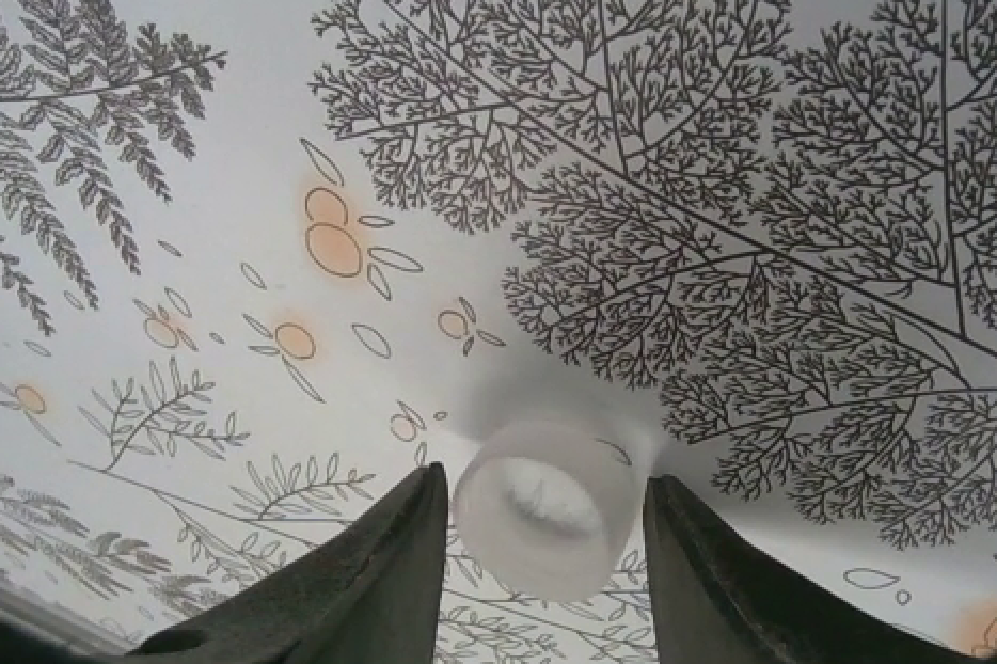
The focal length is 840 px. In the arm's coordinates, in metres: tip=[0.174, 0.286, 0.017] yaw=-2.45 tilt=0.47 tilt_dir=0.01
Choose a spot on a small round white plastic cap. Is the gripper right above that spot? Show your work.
Small round white plastic cap: at (547, 496)
Spot straight below the gripper: (545, 488)
Offset right in the image ≈ 0.003 m
Offset up in the image ≈ 0.003 m
Image right, in the arm's axes = (cos(yaw), sin(yaw)) = (cos(-2.45), sin(-2.45)) = (-0.770, -0.638)
Image up, in the arm's axes = (-sin(yaw), cos(yaw)) = (0.638, -0.770)
Move = offset right * image right + offset up * image up = 0.003 * (-0.770, -0.638) + 0.003 * (0.638, -0.770) = (0.000, -0.004) m
Target = tip + move = (0.174, 0.286) + (0.000, -0.004) = (0.174, 0.282) m
Length of the move = sqrt(0.000^2 + (-0.004)^2) = 0.004 m
Lined up (within 0.02 m)? 0.004 < 0.02, so yes
